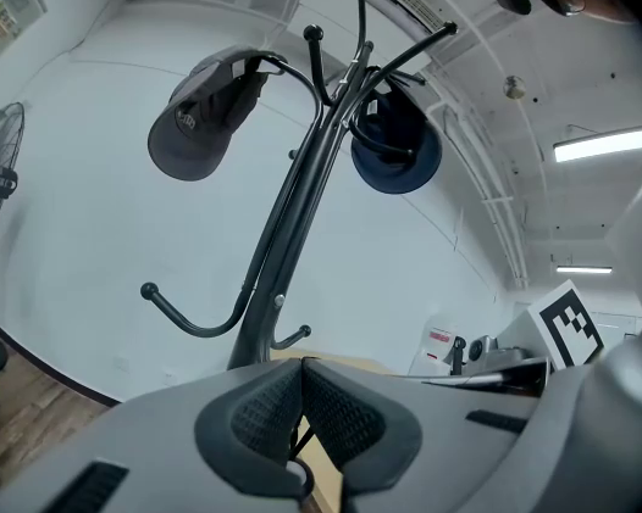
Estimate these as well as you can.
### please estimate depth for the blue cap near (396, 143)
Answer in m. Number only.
0.315

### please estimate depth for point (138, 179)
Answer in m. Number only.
0.694

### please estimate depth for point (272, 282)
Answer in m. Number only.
0.187

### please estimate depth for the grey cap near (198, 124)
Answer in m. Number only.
0.240

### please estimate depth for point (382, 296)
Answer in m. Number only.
1.463

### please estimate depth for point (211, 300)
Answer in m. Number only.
0.872

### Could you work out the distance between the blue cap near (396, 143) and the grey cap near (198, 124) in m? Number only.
0.354

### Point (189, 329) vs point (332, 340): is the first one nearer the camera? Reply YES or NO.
YES

